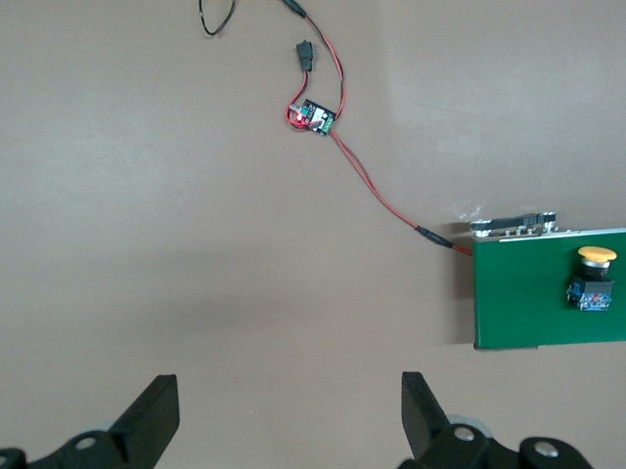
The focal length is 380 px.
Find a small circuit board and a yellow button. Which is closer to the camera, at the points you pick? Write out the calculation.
Small circuit board: pixel (318, 117), depth ≈ 53.8 cm
Yellow button: pixel (592, 253), depth ≈ 47.1 cm
Compare the depths: 47.1 < 53.8
Closer to the camera: yellow button
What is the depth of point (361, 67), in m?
0.533
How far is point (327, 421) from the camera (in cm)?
61.7
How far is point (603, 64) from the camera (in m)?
0.515
